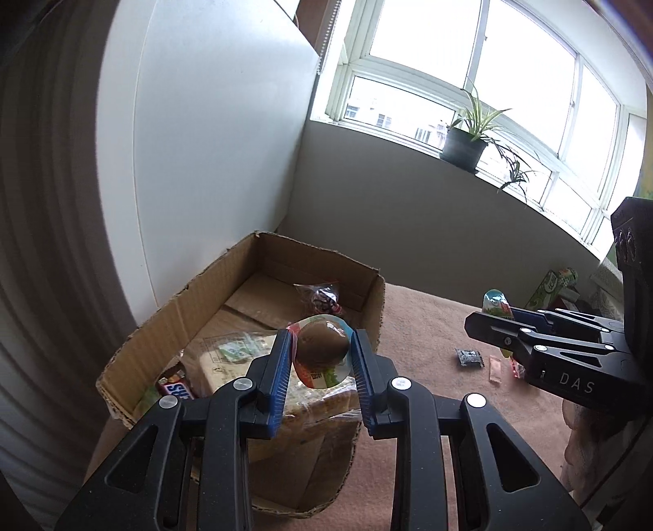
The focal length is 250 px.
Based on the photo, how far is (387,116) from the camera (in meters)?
1.230

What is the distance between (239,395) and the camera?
71mm

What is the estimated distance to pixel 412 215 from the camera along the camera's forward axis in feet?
2.455

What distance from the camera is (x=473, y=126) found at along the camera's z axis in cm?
58.0

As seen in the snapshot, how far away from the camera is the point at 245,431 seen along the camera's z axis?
64mm

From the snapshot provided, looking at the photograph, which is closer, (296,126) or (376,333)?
(376,333)

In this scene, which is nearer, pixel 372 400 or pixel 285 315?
pixel 372 400

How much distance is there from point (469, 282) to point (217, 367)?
3.098 feet

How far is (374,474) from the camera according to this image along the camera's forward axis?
0.500 ft

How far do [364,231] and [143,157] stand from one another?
28.18 inches

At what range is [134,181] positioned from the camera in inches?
5.48

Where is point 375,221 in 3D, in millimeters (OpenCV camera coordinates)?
(170, -157, 777)

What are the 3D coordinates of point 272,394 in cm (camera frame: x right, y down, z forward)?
(-1.6, 4.0, 7.3)

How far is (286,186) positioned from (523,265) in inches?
37.08

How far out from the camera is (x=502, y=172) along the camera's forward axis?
1.239 m

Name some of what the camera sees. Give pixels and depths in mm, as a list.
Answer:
- box (212, 286): 238 mm
- egg pack (323, 353): 116 mm

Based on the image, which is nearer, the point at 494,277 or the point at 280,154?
the point at 280,154

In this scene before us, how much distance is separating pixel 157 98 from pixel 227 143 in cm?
15.2
